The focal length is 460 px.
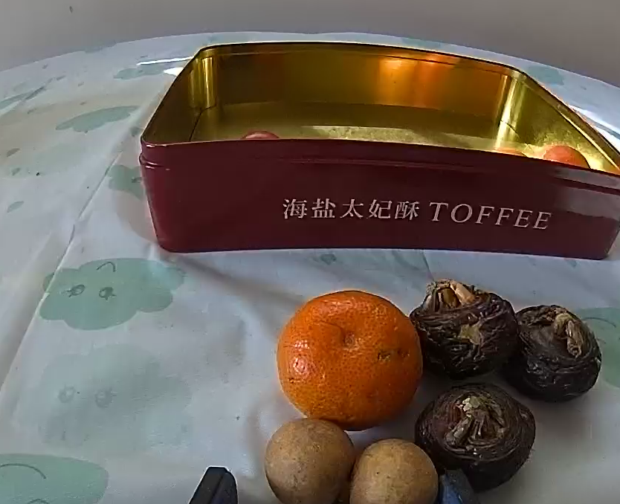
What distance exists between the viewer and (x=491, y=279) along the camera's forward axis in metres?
0.19

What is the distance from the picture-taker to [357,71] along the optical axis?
1.059 ft

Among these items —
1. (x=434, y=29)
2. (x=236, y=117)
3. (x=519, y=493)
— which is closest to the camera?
(x=519, y=493)

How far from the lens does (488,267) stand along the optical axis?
0.20m

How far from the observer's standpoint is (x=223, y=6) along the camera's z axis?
622 millimetres

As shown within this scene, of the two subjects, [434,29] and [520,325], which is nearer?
[520,325]

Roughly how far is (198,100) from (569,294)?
262mm

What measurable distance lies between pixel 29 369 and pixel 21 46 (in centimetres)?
75.3

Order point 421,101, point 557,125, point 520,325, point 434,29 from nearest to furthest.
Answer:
point 520,325 → point 557,125 → point 421,101 → point 434,29

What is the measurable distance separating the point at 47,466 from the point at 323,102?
29.7cm

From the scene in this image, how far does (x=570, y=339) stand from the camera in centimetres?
13.3

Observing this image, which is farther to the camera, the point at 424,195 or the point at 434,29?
the point at 434,29

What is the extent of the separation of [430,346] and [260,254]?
0.293 feet

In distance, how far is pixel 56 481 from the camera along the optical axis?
0.370 ft

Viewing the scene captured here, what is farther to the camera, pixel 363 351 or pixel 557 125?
pixel 557 125

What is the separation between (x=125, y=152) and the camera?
27.6 cm

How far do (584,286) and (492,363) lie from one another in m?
0.10

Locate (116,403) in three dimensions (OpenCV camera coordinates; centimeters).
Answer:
(-6.5, 4.7, 13.6)

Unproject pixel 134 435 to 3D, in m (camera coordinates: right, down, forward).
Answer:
(-0.056, 0.055, 0.127)

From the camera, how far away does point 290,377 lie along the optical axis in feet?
0.40

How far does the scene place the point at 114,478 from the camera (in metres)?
0.12

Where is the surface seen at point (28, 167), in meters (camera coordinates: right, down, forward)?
(-0.194, -0.070, 0.274)

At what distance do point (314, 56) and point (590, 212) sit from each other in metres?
0.21
